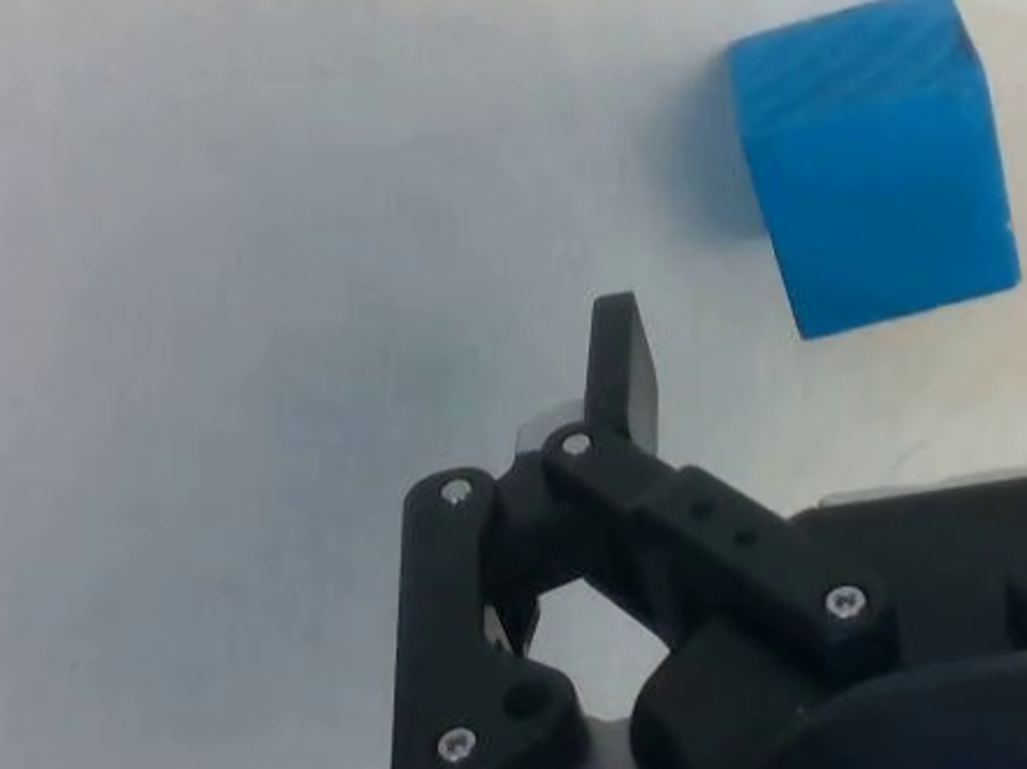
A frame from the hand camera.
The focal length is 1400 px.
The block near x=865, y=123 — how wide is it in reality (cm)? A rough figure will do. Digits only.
5

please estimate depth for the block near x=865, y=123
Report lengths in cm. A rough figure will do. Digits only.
27

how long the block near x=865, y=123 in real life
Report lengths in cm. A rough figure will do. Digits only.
7

